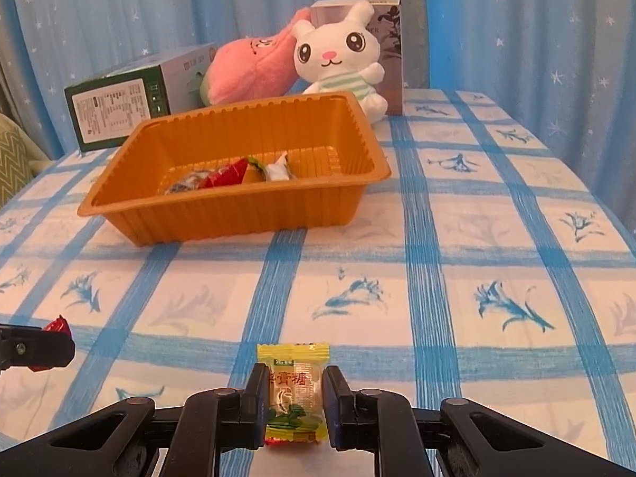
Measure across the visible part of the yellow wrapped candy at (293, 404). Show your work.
Real span ≈ 3.7 cm
Endpoints: (292, 344), (295, 443)
Span in the image = sqrt((295 - 292)^2 + (443 - 344)^2) = 99 px
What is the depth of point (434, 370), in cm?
22.9
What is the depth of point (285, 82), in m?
0.59
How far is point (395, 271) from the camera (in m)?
0.30
